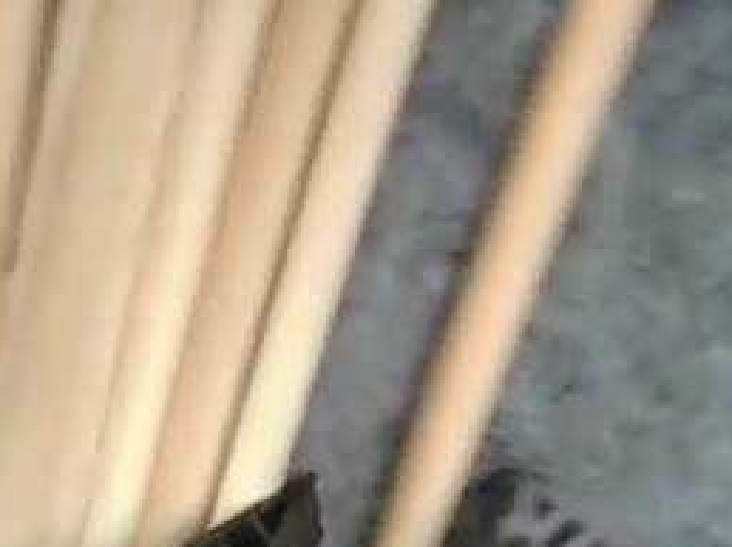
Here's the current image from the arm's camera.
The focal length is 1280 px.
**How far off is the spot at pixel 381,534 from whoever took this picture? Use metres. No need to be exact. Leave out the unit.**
0.12

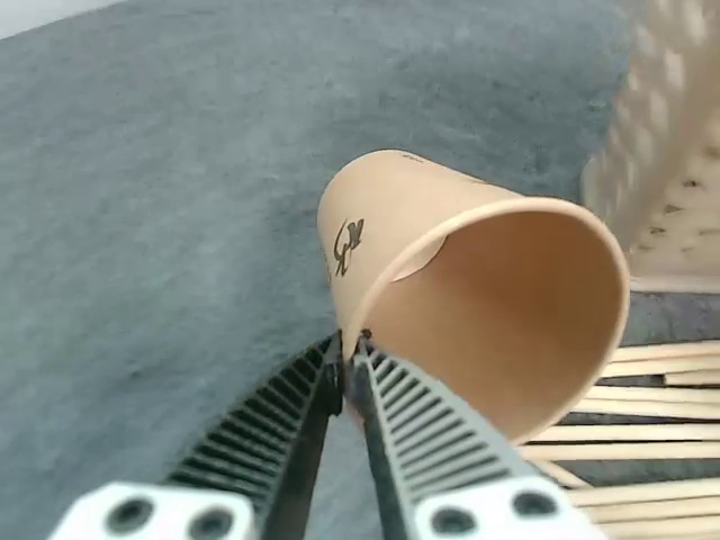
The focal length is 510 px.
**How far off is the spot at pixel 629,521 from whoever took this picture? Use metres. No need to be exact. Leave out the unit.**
0.19

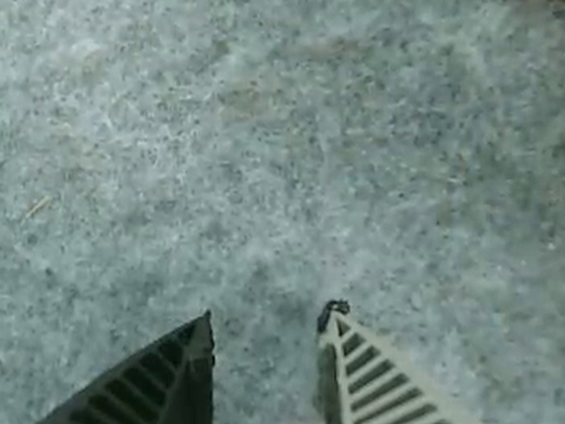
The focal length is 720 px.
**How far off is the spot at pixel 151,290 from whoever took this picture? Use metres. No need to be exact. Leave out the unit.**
0.13

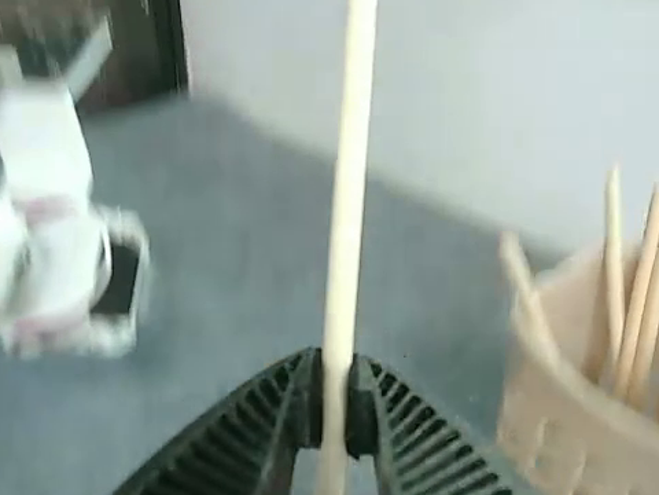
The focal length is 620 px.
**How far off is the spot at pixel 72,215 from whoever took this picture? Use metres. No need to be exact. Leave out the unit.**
0.24

